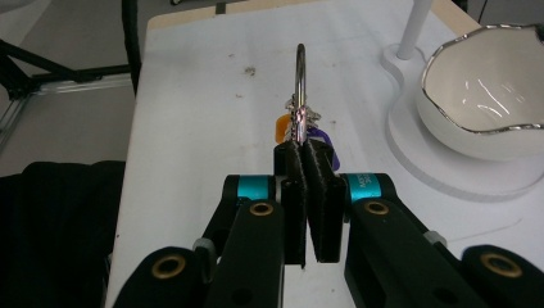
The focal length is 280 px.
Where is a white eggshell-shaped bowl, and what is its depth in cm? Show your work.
Pixel: (480, 95)
Opposite edges: (479, 28), (479, 158)
Apparent size = 158 − 28 = 130 px
Actual size ≈ 13.2 cm
Depth = focal length × actual size / apparent size = 280 × 13.2 / 130 = 28.4 cm
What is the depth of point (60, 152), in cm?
108.5
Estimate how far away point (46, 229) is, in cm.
38.4
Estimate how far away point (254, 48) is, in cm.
46.1
